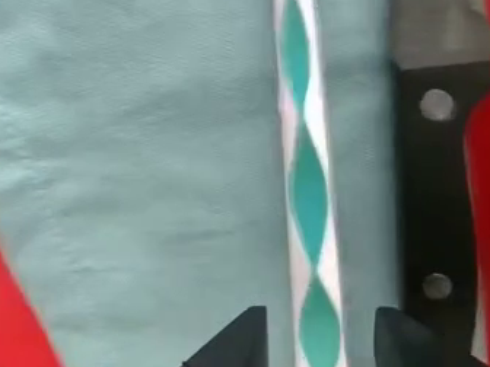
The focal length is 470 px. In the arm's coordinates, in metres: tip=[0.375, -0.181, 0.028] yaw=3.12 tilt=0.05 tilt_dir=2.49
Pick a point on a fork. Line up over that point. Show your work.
Fork: at (308, 203)
Going straight down, the gripper lands at: (323, 308)
Error right in the picture ≈ -0.005 m
Error up in the picture ≈ 0.027 m
Picture right, in the arm's axes = (cos(yaw), sin(yaw)) = (cos(3.12), sin(3.12)) = (-1.000, 0.022)
Picture up, in the arm's axes = (-sin(yaw), cos(yaw)) = (-0.022, -1.000)
Move = error right · picture right + error up · picture up = -0.005 · (-1.000, 0.022) + 0.027 · (-0.022, -1.000) = (0.004, -0.027) m
Goal = tip + move = (0.375, -0.181) + (0.004, -0.027) = (0.379, -0.208) m
Distance to move = √(0.004² + (-0.027)²) = 0.027 m
Lined up to begin with (within 0.02 m)? 0.027 ≥ 0.02, so no
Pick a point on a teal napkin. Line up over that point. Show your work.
Teal napkin: at (120, 174)
Going straight down, the gripper lands at: (323, 308)
Error right in the picture ≈ -0.051 m
Error up in the picture ≈ 0.033 m
Picture right, in the arm's axes = (cos(yaw), sin(yaw)) = (cos(3.12), sin(3.12)) = (-1.000, 0.022)
Picture up, in the arm's axes = (-sin(yaw), cos(yaw)) = (-0.022, -1.000)
Move = error right · picture right + error up · picture up = -0.051 · (-1.000, 0.022) + 0.033 · (-0.022, -1.000) = (0.050, -0.034) m
Goal = tip + move = (0.375, -0.181) + (0.050, -0.034) = (0.425, -0.215) m
Distance to move = √(0.050² + (-0.034)²) = 0.060 m
Lined up to begin with (within 0.02 m)? 0.060 ≥ 0.02, so no
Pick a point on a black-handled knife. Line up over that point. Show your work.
Black-handled knife: at (436, 203)
Going straight down, the gripper lands at: (323, 308)
Error right in the picture ≈ 0.024 m
Error up in the picture ≈ 0.029 m
Picture right, in the arm's axes = (cos(yaw), sin(yaw)) = (cos(3.12), sin(3.12)) = (-1.000, 0.022)
Picture up, in the arm's axes = (-sin(yaw), cos(yaw)) = (-0.022, -1.000)
Move = error right · picture right + error up · picture up = 0.024 · (-1.000, 0.022) + 0.029 · (-0.022, -1.000) = (-0.025, -0.028) m
Goal = tip + move = (0.375, -0.181) + (-0.025, -0.028) = (0.350, -0.209) m
Distance to move = √((-0.025)² + (-0.028)²) = 0.038 m
Lined up to begin with (within 0.02 m)? 0.038 ≥ 0.02, so no
